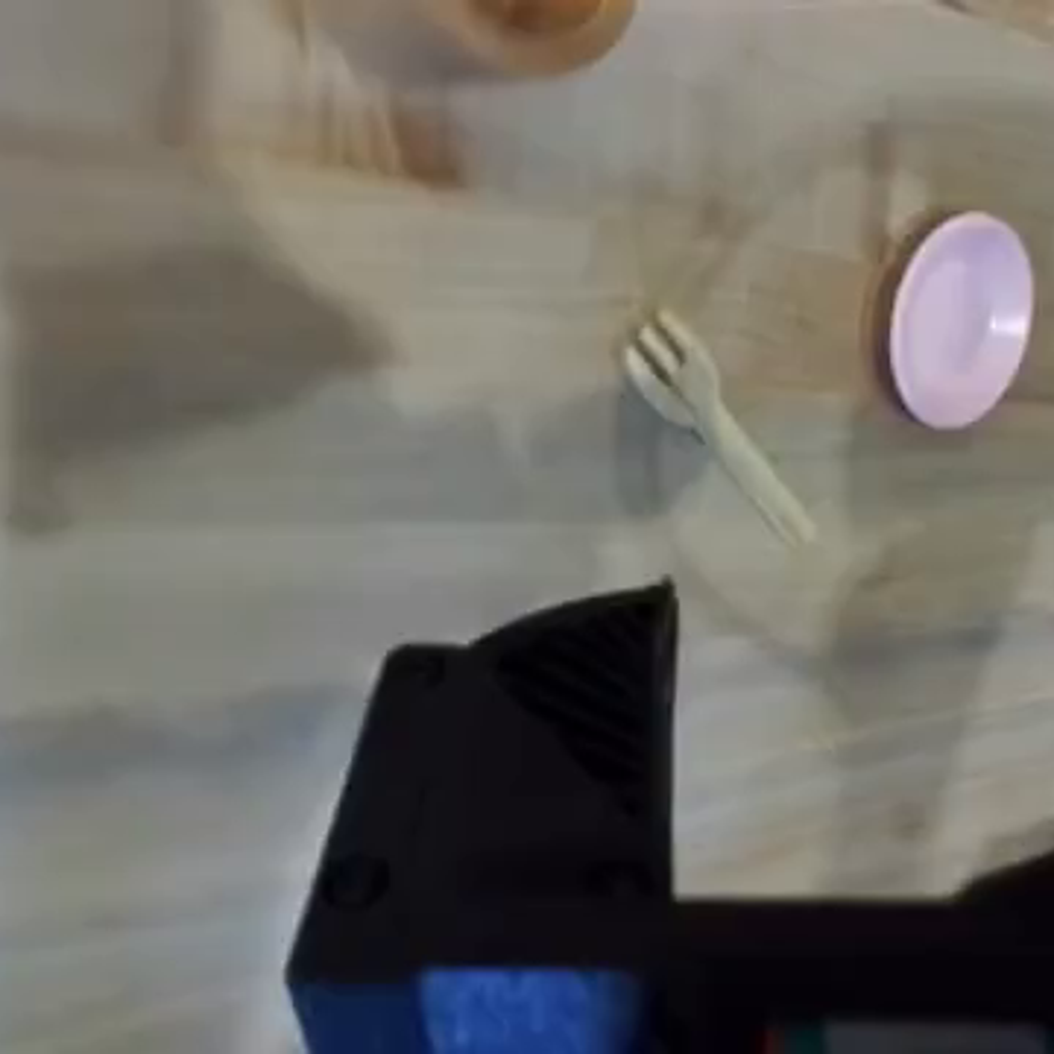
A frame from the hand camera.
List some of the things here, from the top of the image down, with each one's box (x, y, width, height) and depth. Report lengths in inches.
- pink plate: [890, 211, 144, 219], 16.0 in
- wooden fork: [627, 310, 190, 235], 13.2 in

